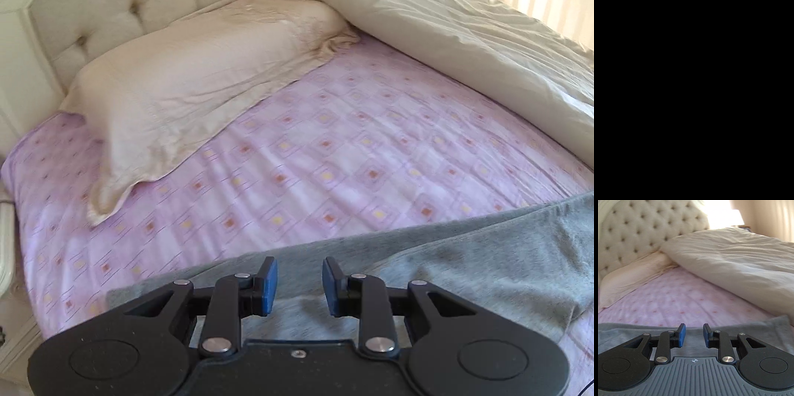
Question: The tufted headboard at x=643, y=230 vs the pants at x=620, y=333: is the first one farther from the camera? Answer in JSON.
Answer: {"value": true}

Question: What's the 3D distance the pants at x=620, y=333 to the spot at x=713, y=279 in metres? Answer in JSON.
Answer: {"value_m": 0.419}

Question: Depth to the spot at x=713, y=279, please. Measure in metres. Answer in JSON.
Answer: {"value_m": 0.452}

